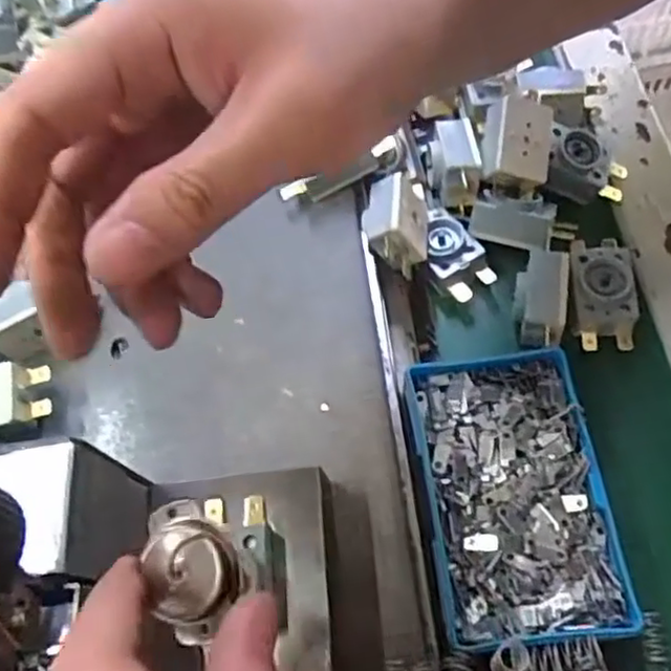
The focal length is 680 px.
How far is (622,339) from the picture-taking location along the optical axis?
308mm

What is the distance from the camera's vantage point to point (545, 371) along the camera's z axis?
29.6cm

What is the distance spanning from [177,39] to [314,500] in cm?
16.0

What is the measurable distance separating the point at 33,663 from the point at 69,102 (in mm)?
149

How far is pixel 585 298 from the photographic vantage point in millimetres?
311

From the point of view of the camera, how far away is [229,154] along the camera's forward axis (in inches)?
6.13

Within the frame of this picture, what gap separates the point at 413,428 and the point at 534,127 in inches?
6.10

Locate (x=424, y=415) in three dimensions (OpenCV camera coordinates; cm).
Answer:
(3.8, 3.5, 29.3)

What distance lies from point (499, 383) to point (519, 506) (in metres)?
0.053

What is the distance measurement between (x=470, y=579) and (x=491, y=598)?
10mm

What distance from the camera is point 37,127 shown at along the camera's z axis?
15.2 centimetres

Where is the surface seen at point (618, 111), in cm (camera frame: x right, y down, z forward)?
(15.4, -12.2, 37.1)

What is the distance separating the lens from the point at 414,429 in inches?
11.43

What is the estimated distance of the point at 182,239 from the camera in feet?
0.525

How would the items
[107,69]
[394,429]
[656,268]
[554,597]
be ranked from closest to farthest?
[107,69], [554,597], [394,429], [656,268]

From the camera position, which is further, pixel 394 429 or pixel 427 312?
pixel 427 312

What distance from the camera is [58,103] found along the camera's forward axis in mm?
153

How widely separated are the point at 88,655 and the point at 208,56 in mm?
137

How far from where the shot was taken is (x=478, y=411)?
0.293 m

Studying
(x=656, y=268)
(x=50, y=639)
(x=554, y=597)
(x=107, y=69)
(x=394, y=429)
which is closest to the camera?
(x=107, y=69)

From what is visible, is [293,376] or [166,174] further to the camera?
[293,376]

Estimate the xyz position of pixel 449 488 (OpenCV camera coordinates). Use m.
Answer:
(0.047, 0.063, 0.283)

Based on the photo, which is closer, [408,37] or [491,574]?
[408,37]
